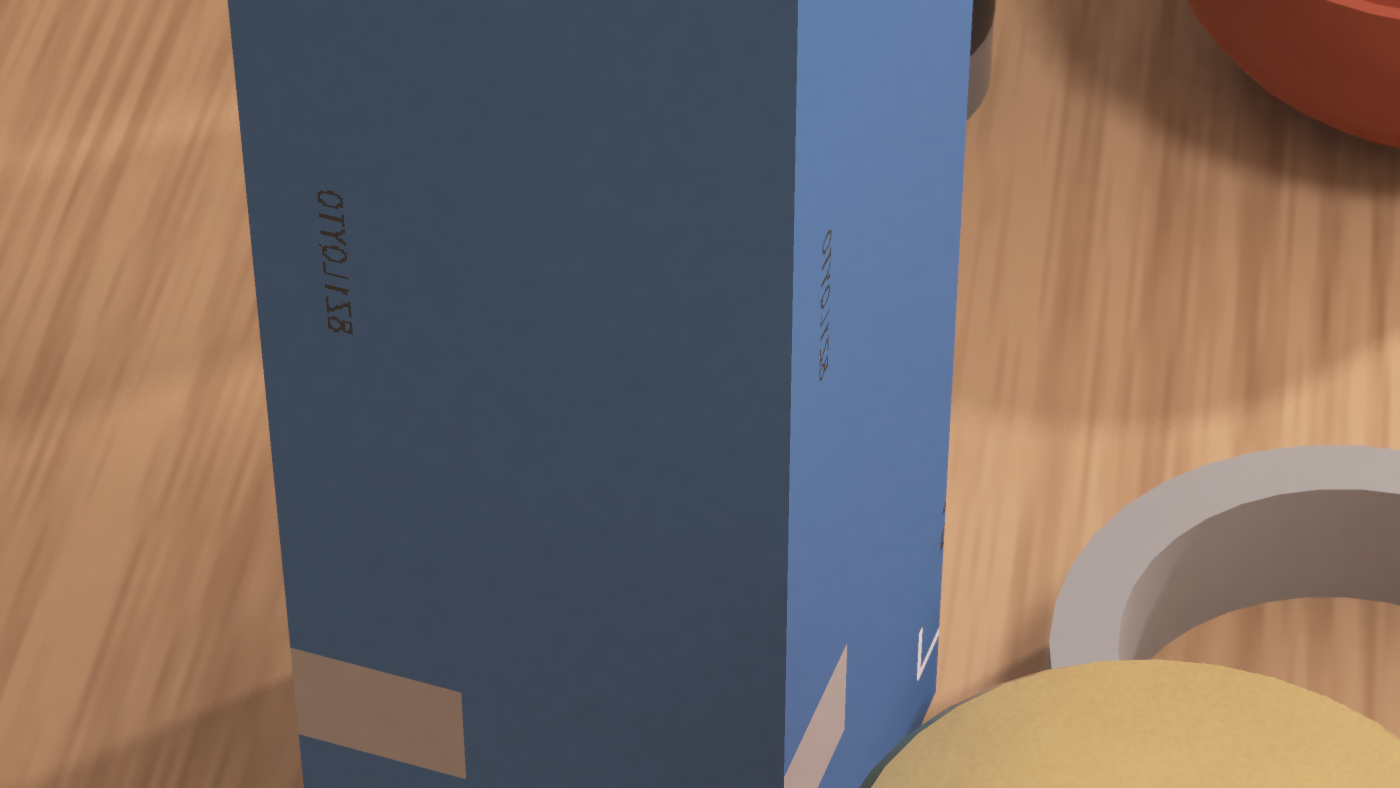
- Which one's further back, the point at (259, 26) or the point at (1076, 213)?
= point at (1076, 213)
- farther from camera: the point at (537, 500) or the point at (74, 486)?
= point at (74, 486)
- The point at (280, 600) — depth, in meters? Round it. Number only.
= 0.66
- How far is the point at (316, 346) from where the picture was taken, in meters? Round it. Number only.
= 0.53
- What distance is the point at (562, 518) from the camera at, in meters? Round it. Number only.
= 0.54
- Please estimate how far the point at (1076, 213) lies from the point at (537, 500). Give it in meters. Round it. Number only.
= 0.22
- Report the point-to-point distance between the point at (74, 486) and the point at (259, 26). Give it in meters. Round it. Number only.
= 0.20
